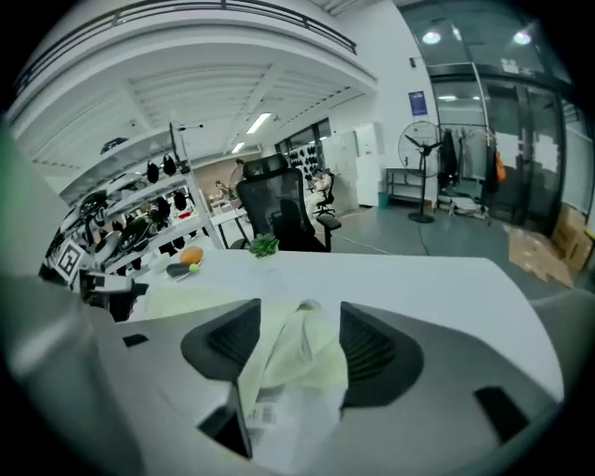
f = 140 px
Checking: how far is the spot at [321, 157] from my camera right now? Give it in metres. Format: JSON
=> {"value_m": 3.99}
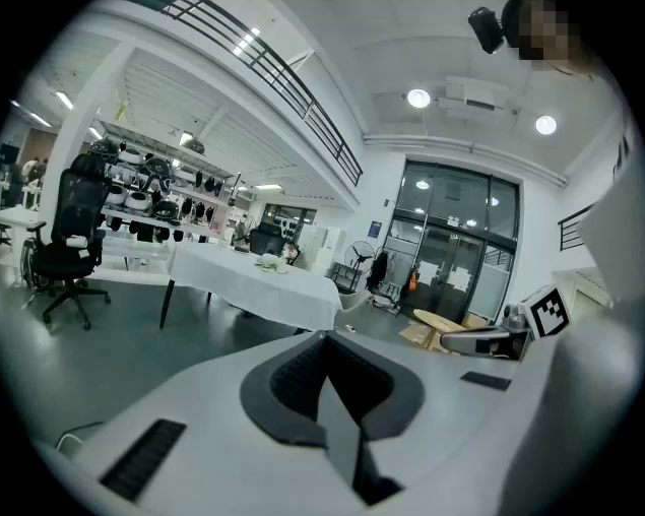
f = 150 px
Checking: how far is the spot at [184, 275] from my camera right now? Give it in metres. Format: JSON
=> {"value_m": 0.75}
